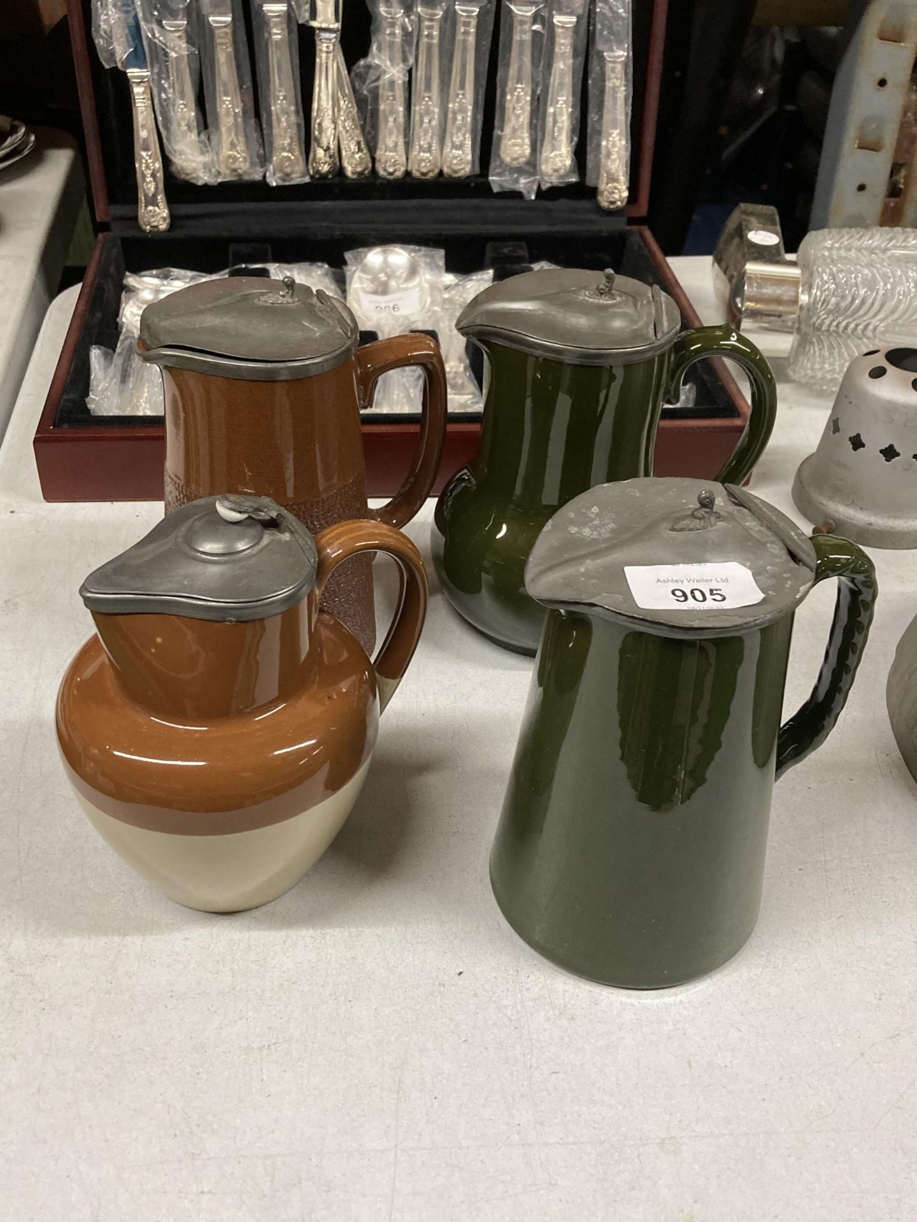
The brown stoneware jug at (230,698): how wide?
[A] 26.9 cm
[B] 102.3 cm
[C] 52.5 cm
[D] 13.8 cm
D
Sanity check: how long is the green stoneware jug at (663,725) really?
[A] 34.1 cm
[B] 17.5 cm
B
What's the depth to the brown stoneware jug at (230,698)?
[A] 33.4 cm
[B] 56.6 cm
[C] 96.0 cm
B
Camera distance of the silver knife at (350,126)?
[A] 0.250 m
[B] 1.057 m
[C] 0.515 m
B
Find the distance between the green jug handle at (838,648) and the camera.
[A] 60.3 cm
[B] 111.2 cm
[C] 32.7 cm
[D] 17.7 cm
A
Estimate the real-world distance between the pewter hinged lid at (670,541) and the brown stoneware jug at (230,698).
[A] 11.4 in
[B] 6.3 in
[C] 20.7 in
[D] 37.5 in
B
